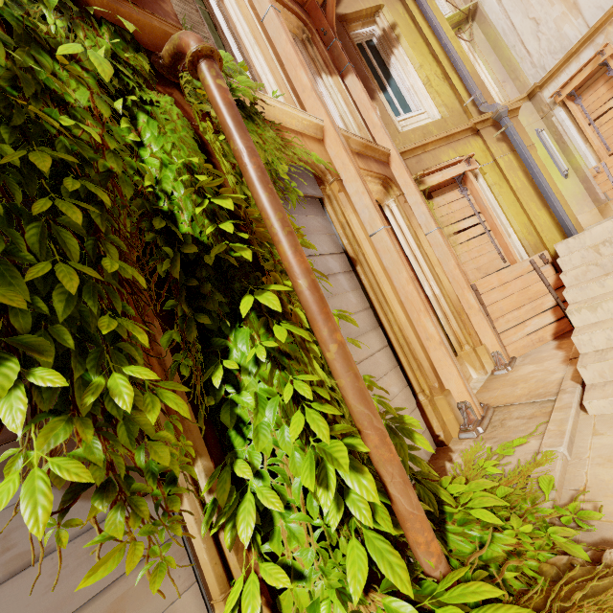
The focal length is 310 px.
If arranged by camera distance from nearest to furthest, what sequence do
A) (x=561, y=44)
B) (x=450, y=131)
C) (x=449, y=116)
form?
1. (x=450, y=131)
2. (x=449, y=116)
3. (x=561, y=44)

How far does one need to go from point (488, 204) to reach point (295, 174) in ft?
15.5

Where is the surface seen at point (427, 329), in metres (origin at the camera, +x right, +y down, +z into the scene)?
(1.60, 0.30, 4.04)

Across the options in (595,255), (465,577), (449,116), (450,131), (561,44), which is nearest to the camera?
(465,577)

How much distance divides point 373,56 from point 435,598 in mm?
9743

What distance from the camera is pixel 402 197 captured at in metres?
6.00

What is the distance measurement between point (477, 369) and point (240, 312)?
5030mm

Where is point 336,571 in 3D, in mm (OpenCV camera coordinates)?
(163, 1427, 1651)

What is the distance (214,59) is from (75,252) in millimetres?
1699

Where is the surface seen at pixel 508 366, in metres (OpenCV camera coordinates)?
(3.47, 1.03, 5.28)

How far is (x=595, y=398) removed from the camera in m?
3.14

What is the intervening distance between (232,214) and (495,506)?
3.05 m

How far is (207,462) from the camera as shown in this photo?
187 centimetres

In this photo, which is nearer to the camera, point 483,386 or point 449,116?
point 483,386

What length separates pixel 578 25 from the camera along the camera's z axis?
325 inches

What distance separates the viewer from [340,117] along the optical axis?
6285 mm

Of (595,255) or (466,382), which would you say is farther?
(595,255)

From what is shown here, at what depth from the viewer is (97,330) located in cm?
145

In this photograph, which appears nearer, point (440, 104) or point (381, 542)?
point (381, 542)

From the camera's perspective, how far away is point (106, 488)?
1.24 metres

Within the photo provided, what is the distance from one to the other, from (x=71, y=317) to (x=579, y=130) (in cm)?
1299

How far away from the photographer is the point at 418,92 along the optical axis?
7098 millimetres

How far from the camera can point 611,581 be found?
145cm
